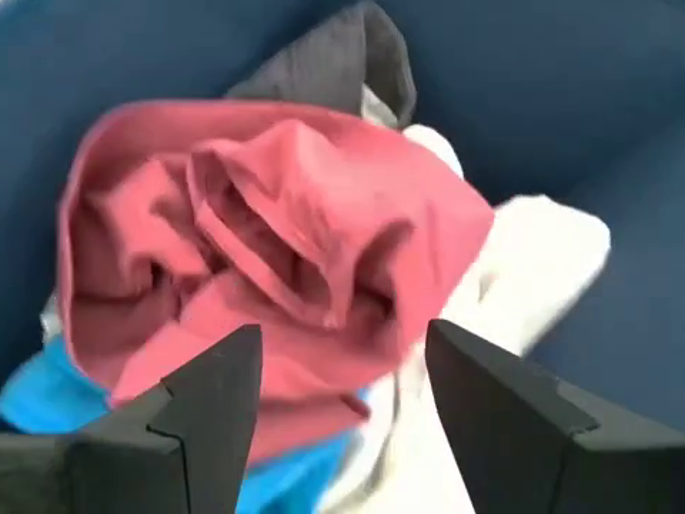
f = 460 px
Operator question: is the blue cloth at <50, 401> to the gripper's left in this view?
Answer: Yes
Depth of the blue cloth at <50, 401> from the viewer in cm?
Answer: Approximately 19.9 cm
If I want the jaws centered on the blue cloth at <50, 401> vertically in the wrist view, how far up or down do I go in cm?
Answer: Down by 7.0 cm
